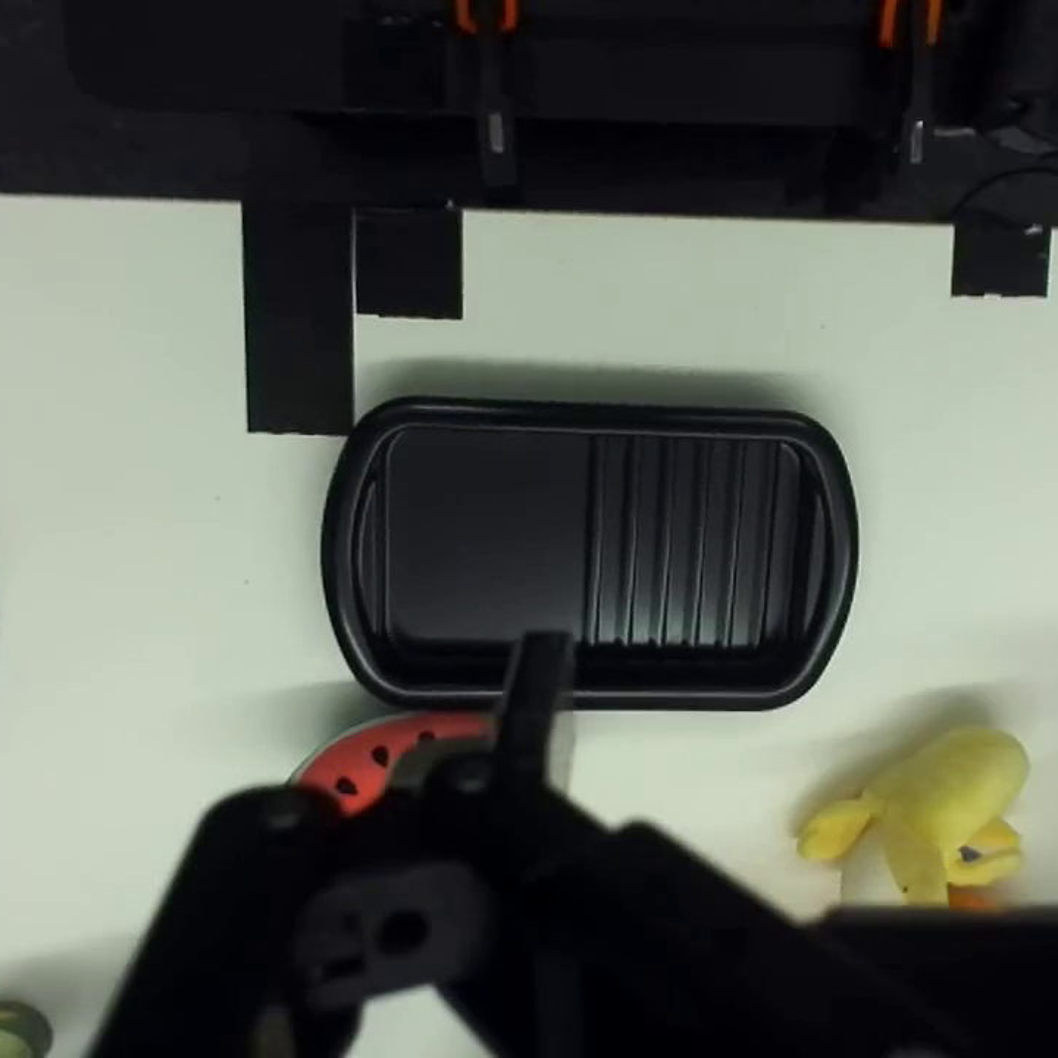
At what distance from the camera does the black pan appear? No need to be exact.
54 cm
Along its longest axis, how long is the black pan? No need to be exact.
26 cm
Does the black pan stretch wider than 40 cm?
No
